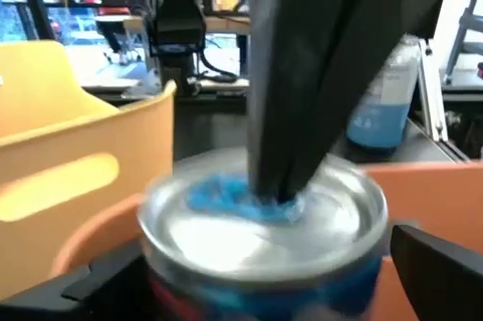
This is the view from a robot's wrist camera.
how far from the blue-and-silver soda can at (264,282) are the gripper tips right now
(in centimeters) Approx. 4.9 centimeters
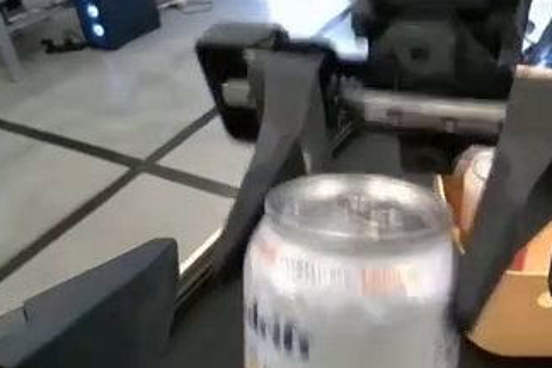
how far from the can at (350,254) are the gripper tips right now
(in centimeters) Approx. 1.8 centimeters
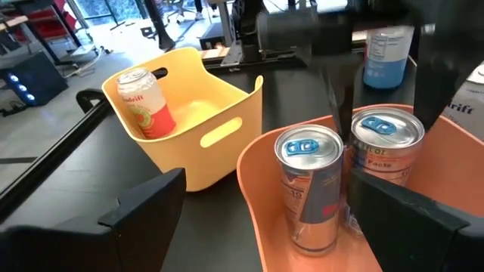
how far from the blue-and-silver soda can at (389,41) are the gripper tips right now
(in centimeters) Approx. 43.8 centimeters
